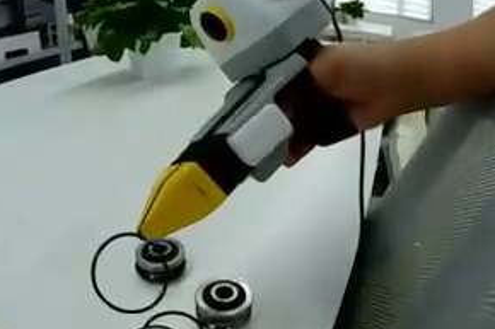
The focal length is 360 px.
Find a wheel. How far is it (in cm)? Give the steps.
Location: (161, 259)
Edge pixels: (135, 261), (185, 261)
Span in pixels = 185 - 135 = 50 px
Actual span: about 4.0 cm
Distance = focal length * actual span / span in pixels = 360 * 4.0 / 50 = 28.8 cm
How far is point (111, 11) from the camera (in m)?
0.824
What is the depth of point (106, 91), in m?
0.868
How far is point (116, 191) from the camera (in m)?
0.421
